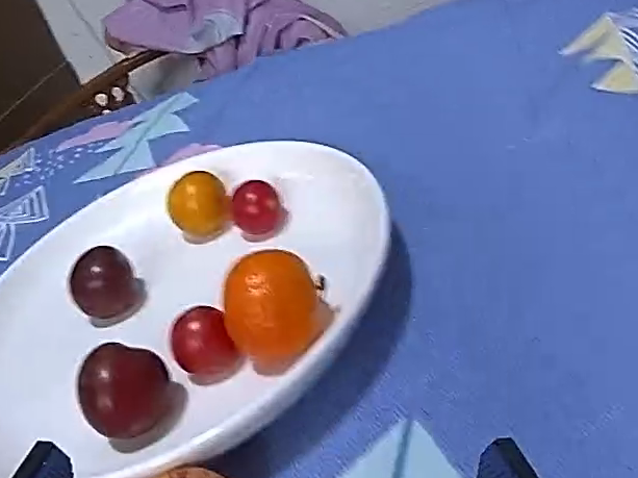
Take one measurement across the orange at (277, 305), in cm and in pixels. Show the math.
Physical size ≈ 3.9 cm
Opposite edges: (225, 319), (319, 295)
Size in the image = √((319 - 225)² + (319 - 295)²) = 97 px
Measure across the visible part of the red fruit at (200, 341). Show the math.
Physical size ≈ 3.1 cm
Opposite edges: (187, 310), (216, 376)
Size in the image = √((216 - 187)² + (376 - 310)²) = 72 px
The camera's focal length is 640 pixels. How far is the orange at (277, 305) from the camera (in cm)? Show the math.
Distance = focal length × physical size / size in the image = 640 × 3.9 / 97 = 25.7 cm
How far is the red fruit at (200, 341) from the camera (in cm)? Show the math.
Distance = focal length × physical size / size in the image = 640 × 3.1 / 72 = 27.6 cm
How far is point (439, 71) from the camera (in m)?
0.465
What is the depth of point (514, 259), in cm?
28.6
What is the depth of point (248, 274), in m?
0.258
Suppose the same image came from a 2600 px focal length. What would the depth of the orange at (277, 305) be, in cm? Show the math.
Distance = focal length × physical size / size in the image = 2600 × 3.9 / 97 = 104.5 cm
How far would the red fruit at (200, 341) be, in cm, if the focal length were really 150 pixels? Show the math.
Distance = focal length × physical size / size in the image = 150 × 3.1 / 72 = 6.5 cm
